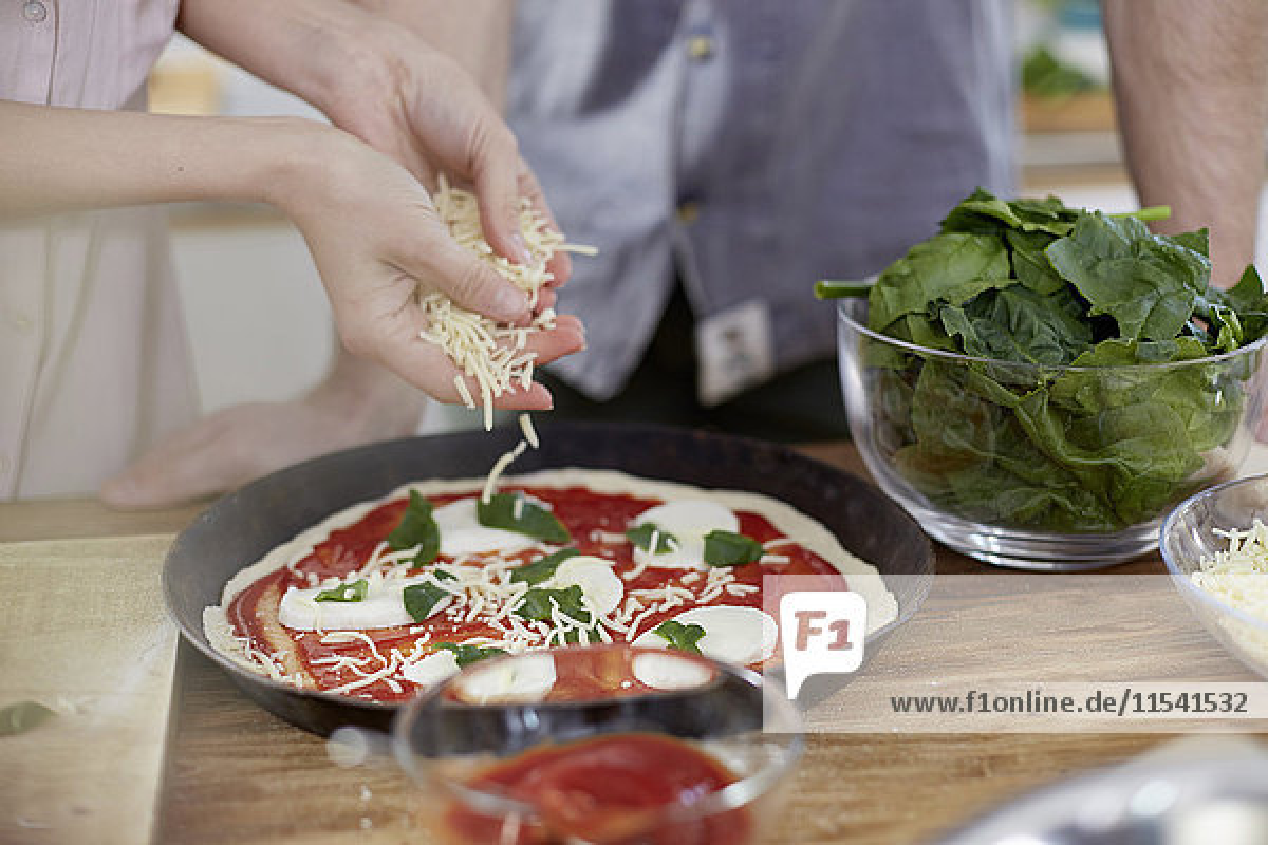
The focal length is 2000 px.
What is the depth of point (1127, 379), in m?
0.73
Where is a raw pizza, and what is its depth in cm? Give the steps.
Position in the image: (527, 584)
Edge pixels: (210, 609), (869, 565)
Size in pixels = √((869 - 210)² + (609 - 565)²) = 660 px
Real size ≈ 26.5 cm
Depth = focal length × real size / size in pixels = 2000 × 26.5 / 660 = 80.3 cm
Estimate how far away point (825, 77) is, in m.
1.11
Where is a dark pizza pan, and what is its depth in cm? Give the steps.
Position in the image: (474, 459)
Edge pixels: (170, 560), (892, 503)
Size in pixels = √((892 - 170)² + (560 - 503)²) = 724 px
Real size ≈ 31.1 cm
Depth = focal length × real size / size in pixels = 2000 × 31.1 / 724 = 85.9 cm
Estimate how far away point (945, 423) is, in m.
0.76
